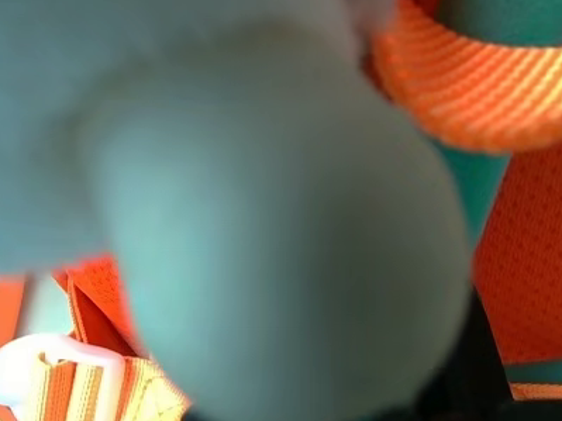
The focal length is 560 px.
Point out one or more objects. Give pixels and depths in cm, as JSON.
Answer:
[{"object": "white plastic buckle", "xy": [59, 392], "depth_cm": 13.8}]

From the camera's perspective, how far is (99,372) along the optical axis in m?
0.138

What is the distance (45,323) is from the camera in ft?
0.773

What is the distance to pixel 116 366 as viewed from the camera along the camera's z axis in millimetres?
139

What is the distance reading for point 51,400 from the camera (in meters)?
0.137
